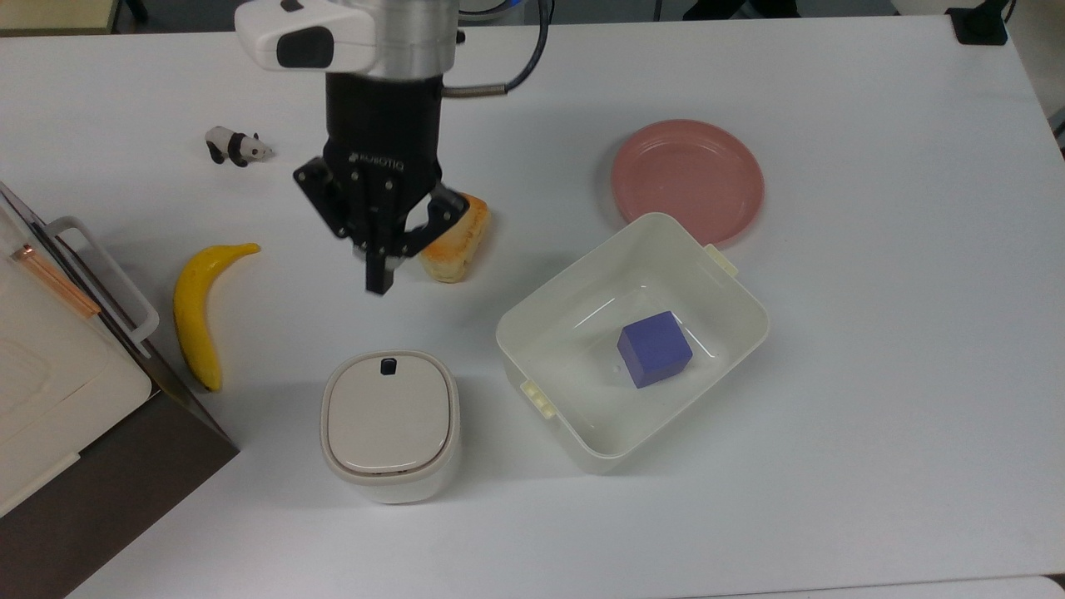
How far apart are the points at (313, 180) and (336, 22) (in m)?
0.142
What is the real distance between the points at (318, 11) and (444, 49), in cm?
7.7
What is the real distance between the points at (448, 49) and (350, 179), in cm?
11.5
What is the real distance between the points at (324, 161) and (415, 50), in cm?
12.9
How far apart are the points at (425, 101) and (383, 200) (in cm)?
8.1
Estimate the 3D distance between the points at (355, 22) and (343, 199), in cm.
16.3
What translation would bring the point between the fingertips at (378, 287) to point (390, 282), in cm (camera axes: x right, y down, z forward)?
1.2, -0.4, -1.5
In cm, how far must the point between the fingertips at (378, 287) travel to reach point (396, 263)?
2.9
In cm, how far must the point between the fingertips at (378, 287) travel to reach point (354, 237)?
4.8
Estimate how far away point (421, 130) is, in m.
0.480
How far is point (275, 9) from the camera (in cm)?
42.4
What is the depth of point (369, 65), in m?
0.437
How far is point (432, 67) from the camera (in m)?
0.451
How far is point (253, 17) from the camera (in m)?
0.419
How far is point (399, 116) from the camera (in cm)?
46.4
